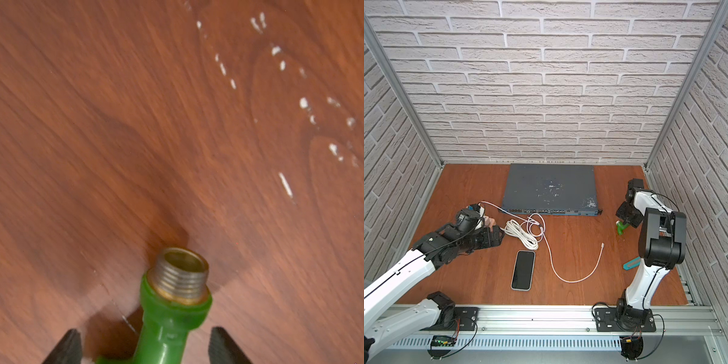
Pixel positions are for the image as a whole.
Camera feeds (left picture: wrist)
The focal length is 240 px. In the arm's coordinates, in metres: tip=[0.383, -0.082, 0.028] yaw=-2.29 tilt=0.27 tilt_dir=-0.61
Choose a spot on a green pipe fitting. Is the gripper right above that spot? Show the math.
Green pipe fitting: pixel (164, 352)
Going straight down, the gripper lands at: (150, 345)
Offset right in the image ~ 0.005 m
Offset up in the image ~ 0.002 m
Image right, in the arm's axes = (cos(yaw), sin(yaw)) = (cos(-2.29), sin(-2.29)) = (-0.659, -0.752)
Image up, in the arm's axes = (-sin(yaw), cos(yaw)) = (0.752, -0.659)
Move = offset right * image right + offset up * image up = 0.005 * (-0.659, -0.752) + 0.002 * (0.752, -0.659) = (-0.002, -0.005) m
New position = tip + move = (0.383, -0.082) + (-0.002, -0.005) = (0.381, -0.087) m
Length of the move = sqrt((-0.002)**2 + (-0.005)**2) = 0.005 m
Lined up (within 0.02 m)? 0.005 < 0.02, so yes
